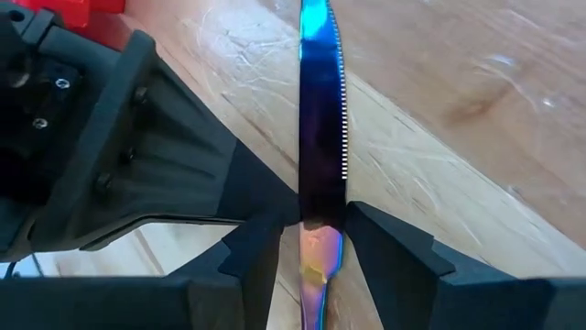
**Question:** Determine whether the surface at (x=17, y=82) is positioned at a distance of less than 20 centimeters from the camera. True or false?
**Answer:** True

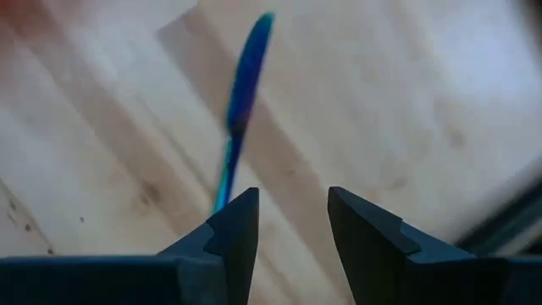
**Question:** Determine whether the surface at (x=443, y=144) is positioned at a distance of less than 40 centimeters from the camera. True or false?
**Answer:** True

